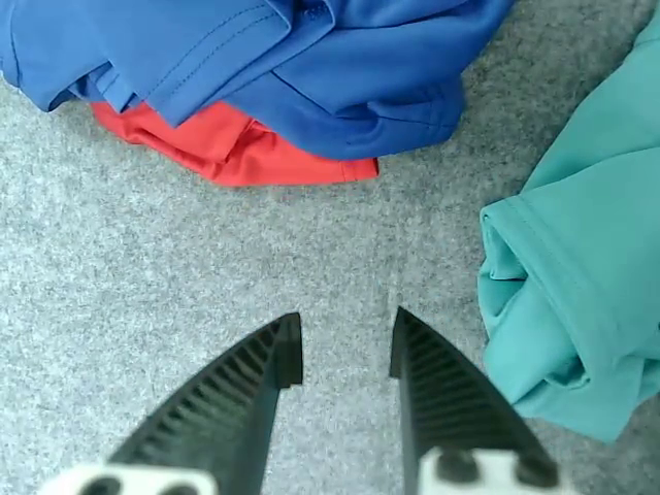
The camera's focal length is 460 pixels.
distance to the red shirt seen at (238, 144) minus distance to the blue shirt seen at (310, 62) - 0.05 m
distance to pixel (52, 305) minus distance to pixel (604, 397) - 0.06 m
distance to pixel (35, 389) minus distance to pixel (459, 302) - 0.04 m
